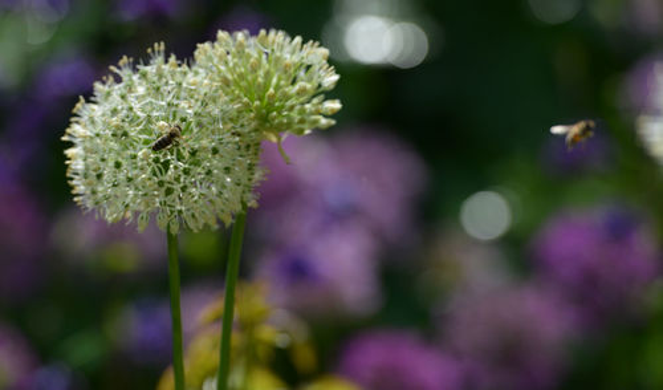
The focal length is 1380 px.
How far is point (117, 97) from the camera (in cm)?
48.8
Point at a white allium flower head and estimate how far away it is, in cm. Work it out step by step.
Pixel: (171, 169)
Opposite edges: (73, 121), (261, 177)
Span in the image = √((261 − 73)² + (177 − 121)²) = 196 px
Real span ≈ 6.8 cm
Depth = focal length × real span / span in the image = 1380 × 6.8 / 196 = 47.9 cm
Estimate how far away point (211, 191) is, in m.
0.476
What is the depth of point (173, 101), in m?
0.480
